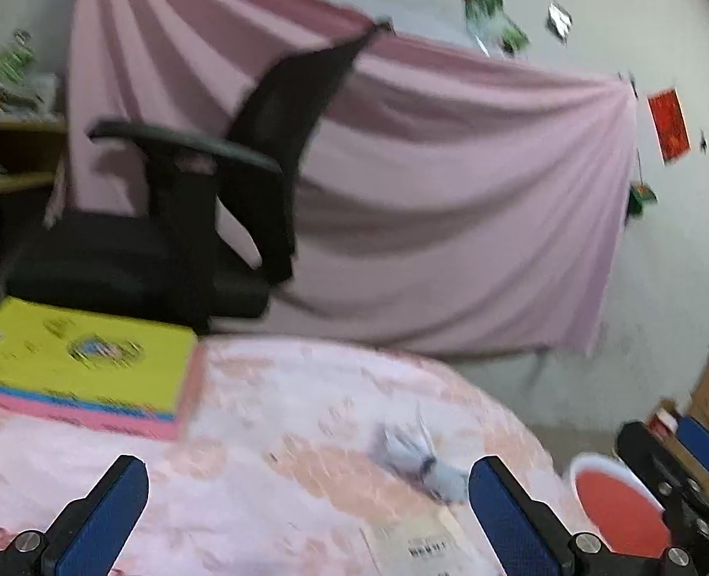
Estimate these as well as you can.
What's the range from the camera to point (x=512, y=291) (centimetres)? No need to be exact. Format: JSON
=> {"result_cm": 122}
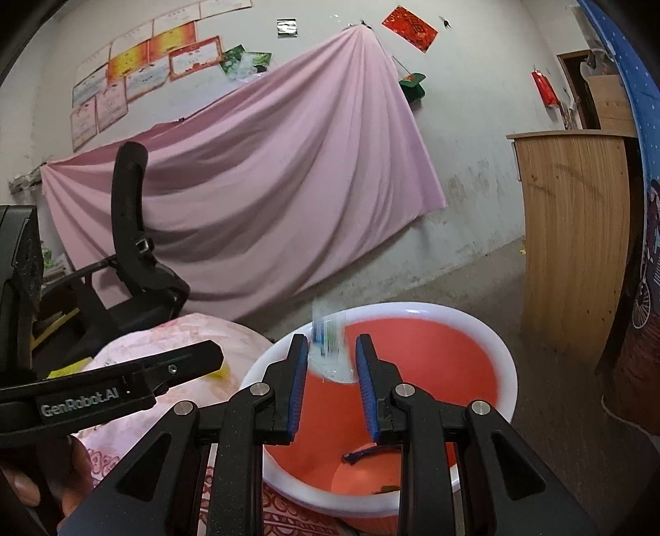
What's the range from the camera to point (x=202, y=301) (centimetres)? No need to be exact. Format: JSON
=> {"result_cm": 101}
